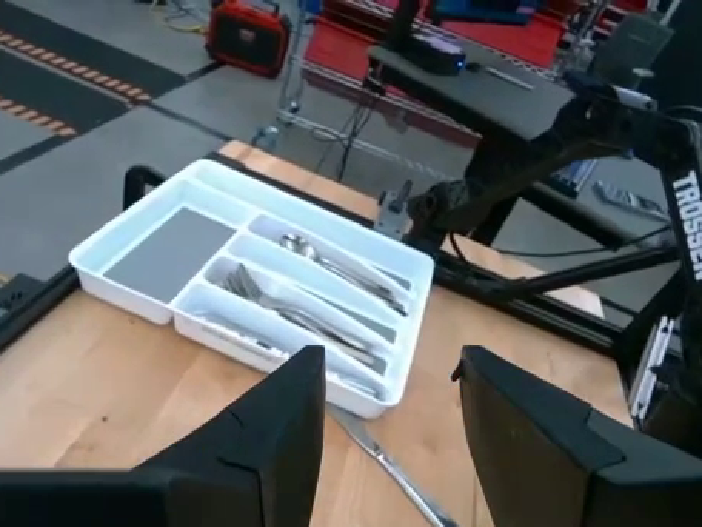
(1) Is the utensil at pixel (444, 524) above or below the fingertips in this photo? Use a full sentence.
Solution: The utensil at pixel (444, 524) appears below the fingertips in the photo.
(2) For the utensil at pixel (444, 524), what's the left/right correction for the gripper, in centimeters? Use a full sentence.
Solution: With respect to the gripper tips, the lateral displacement of the utensil at pixel (444, 524) is 7.7 centimeters right.
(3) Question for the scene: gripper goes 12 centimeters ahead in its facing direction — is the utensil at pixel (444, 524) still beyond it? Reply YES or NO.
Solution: YES
